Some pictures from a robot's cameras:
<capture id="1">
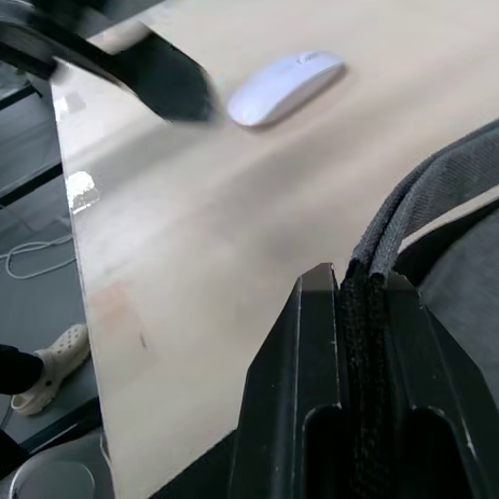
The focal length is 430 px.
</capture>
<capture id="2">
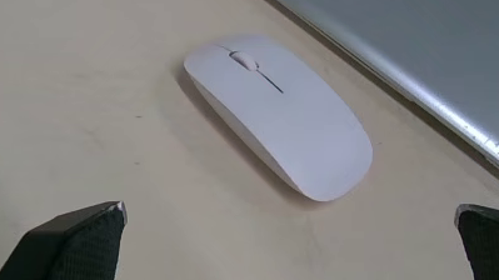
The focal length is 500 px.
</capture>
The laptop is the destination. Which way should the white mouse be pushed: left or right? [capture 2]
right
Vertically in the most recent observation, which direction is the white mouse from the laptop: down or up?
down
